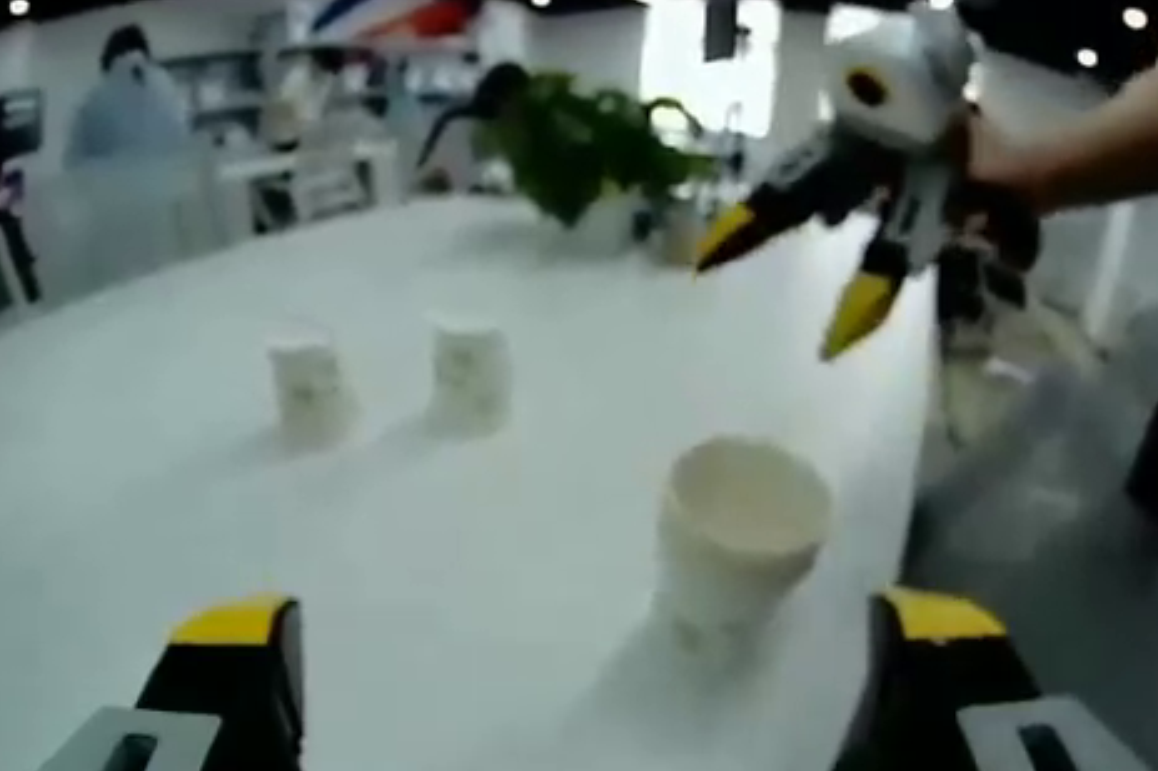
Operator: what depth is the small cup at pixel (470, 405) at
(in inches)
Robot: 16
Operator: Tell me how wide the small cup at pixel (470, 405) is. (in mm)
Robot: 58
